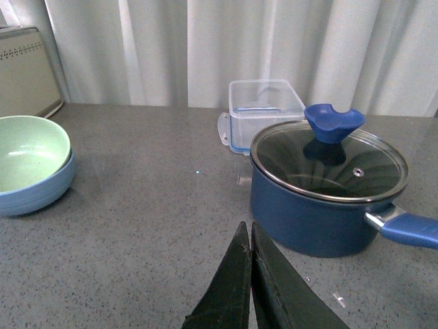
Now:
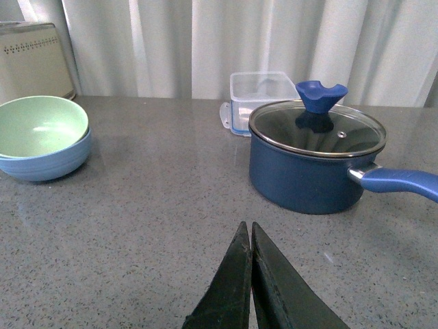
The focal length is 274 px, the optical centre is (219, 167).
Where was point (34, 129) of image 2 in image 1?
[10, 154]
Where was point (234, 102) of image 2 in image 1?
[233, 118]
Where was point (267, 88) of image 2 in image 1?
[268, 97]
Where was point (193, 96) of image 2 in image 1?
[189, 105]
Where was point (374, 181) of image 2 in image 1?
[398, 233]
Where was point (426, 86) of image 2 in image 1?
out of view
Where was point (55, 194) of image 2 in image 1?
[32, 230]
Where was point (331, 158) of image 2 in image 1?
[346, 204]
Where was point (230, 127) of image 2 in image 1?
[229, 143]
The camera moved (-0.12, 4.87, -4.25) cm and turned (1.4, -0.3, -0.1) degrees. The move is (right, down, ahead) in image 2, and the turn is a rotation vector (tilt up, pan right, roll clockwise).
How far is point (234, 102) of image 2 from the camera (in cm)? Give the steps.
Match in image 1: (233, 118)
Lens distortion: small
Without the rotation = (233, 118) rotated by (-1.4, 0.3, 0.1) degrees = (234, 125)
Shift in y = 125 - 102 = 23 px
Pixels from centre = 125 - 167 = -42 px
Depth = (focal length × move down - pixels from centre × move ahead) / shift = (274 × 4.87 - (-42) × (-4.25)) / 23 = (1334.38 - 178.5) / 23 = 1155.88 / 23 = 50.3 cm
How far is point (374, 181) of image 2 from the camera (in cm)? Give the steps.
Match in image 1: (398, 233)
Lens distortion: small
Without the rotation = (398, 233) rotated by (-1.4, 0.3, 0.1) degrees = (401, 241)
Shift in y = 241 - 181 = 60 px
Pixels from centre = 241 - 167 = 74 px
Depth = (focal length × move down - pixels from centre × move ahead) / shift = (274 × 4.87 - 74 × (-4.25)) / 60 = (1334.38 - (-314.5)) / 60 = 1648.88 / 60 = 27.5 cm
